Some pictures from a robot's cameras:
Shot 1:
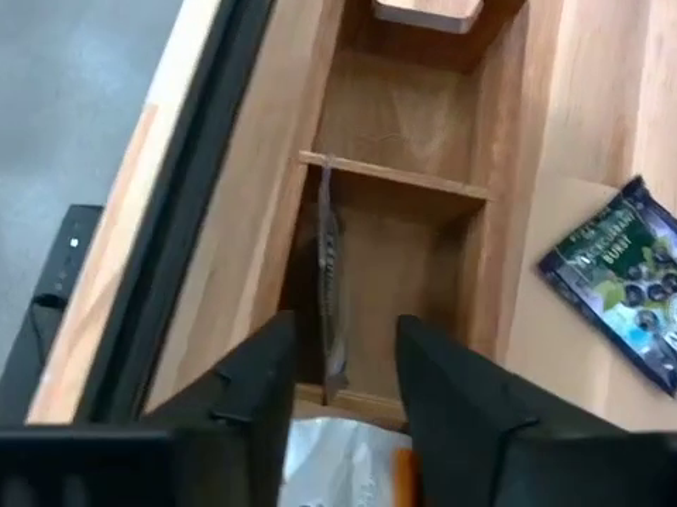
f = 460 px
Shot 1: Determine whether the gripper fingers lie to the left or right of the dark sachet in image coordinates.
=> left
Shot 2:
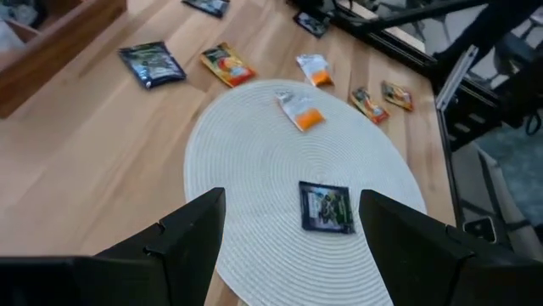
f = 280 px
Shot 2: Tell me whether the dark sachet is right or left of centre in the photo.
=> left
